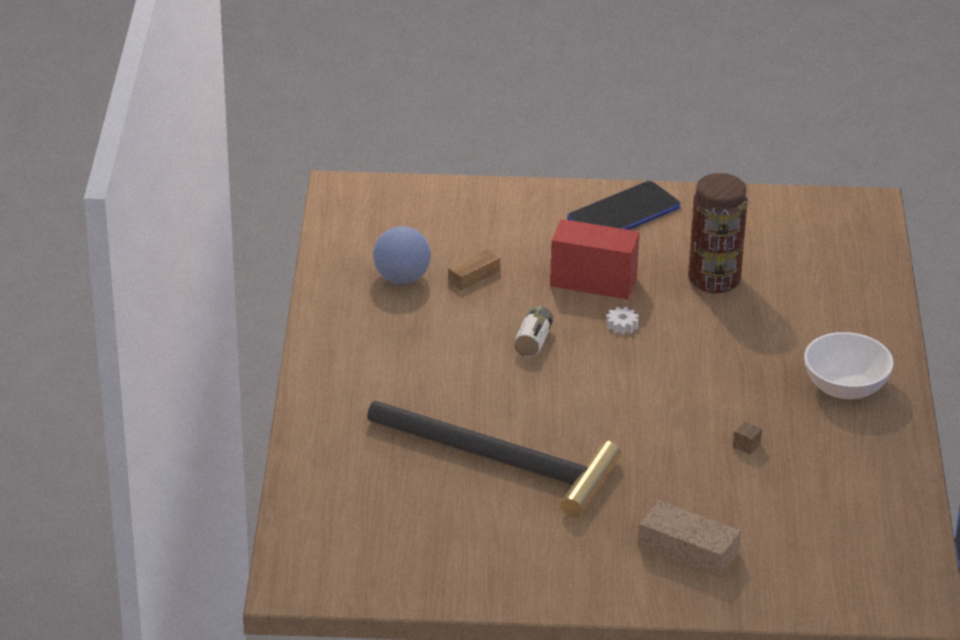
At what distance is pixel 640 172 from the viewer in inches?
199.02

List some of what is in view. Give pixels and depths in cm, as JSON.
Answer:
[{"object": "jar", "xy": [717, 233], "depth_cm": 336.6}, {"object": "block", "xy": [474, 269], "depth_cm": 342.5}]

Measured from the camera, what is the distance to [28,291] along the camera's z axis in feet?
15.557

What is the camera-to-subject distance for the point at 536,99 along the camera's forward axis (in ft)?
17.219

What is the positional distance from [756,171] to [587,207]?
5.096 ft

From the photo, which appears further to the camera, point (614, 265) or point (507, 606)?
point (614, 265)

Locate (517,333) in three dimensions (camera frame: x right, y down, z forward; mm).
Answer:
(45, 16, 3357)

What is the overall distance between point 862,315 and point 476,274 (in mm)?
476

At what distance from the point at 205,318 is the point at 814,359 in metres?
0.755

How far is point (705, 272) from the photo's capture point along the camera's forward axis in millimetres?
3405

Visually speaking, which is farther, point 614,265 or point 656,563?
point 614,265

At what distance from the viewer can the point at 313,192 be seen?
3.593 meters

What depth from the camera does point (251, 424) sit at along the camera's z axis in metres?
4.462

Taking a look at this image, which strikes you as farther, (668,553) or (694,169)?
(694,169)

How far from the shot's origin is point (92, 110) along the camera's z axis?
5.199 meters

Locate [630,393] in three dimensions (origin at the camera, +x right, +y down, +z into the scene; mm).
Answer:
(177, 86, 3267)

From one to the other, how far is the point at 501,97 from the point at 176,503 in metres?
2.162

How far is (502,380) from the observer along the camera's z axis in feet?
10.772
